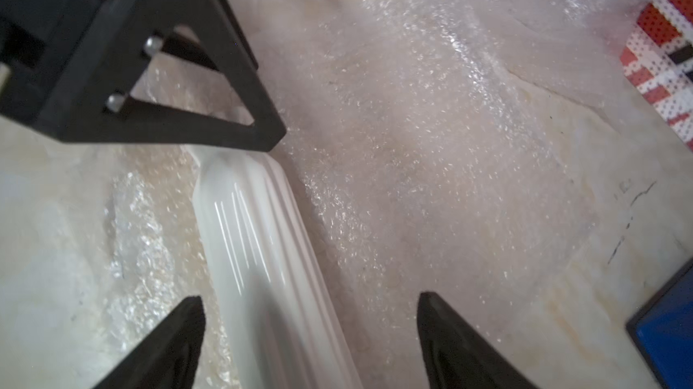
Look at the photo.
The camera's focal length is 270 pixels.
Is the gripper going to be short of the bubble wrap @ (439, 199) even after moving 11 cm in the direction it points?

yes

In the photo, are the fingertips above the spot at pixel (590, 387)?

yes

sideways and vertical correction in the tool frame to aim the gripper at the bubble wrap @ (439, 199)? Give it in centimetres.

right 11.5 cm, then down 4.7 cm

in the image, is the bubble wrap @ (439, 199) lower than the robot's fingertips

no

